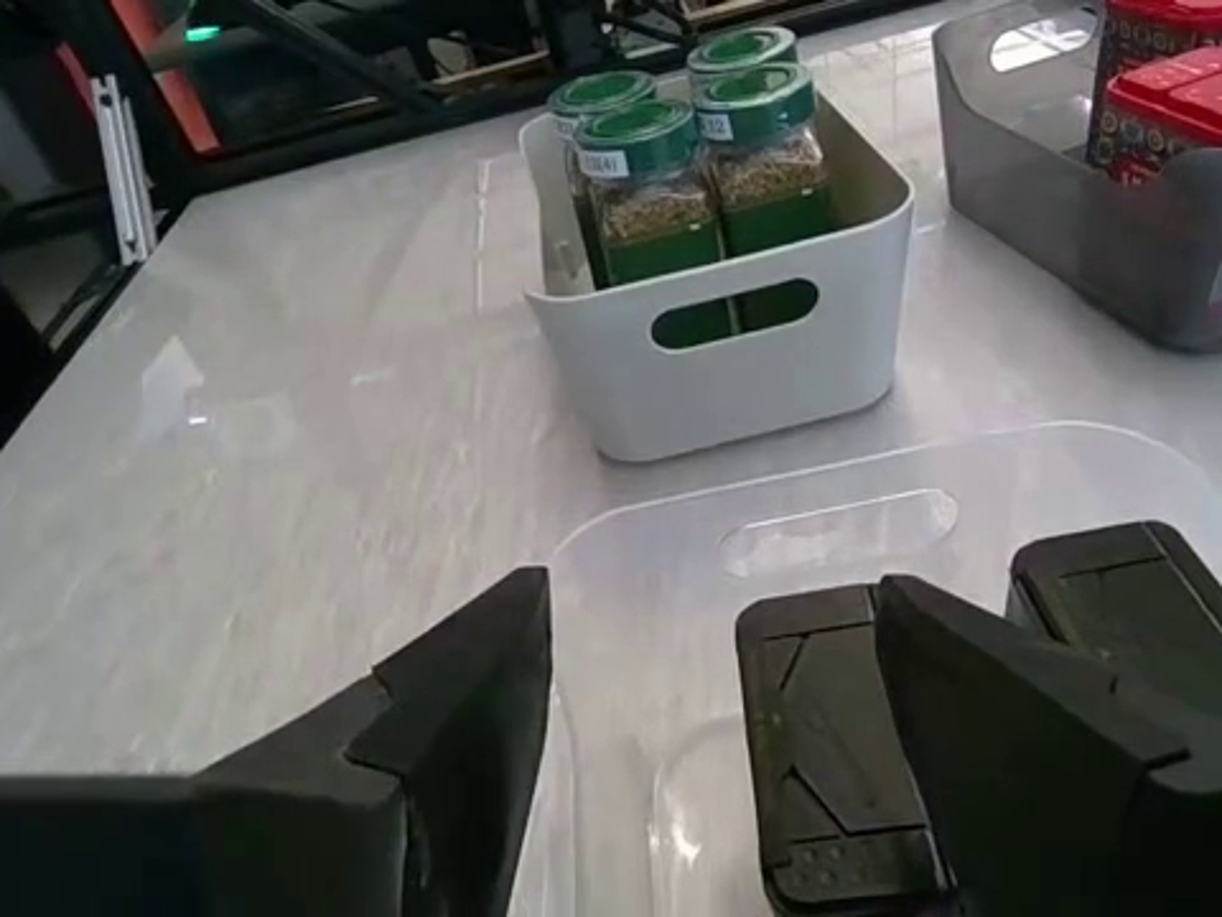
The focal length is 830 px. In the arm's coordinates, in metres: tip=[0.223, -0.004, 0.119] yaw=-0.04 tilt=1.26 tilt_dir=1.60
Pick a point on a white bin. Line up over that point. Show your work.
White bin: at (668, 403)
Where the gripper would land: (756, 791)
Error right in the image ≈ -0.018 m
Error up in the image ≈ 0.181 m
Image right, in the arm's axes = (cos(yaw), sin(yaw)) = (cos(-0.04), sin(-0.04)) = (0.999, -0.040)
Image up, in the arm's axes = (-sin(yaw), cos(yaw)) = (0.040, 0.999)
Move = error right * image right + error up * image up = -0.018 * (0.999, -0.040) + 0.181 * (0.040, 0.999) = (-0.011, 0.182) m
Goal = tip + move = (0.223, -0.004) + (-0.011, 0.182) = (0.212, 0.178) m
Distance to move = sqrt((-0.011)^2 + 0.182^2) = 0.182 m
Lined up before moving (within 0.02 m)? 0.182 >= 0.02, so no
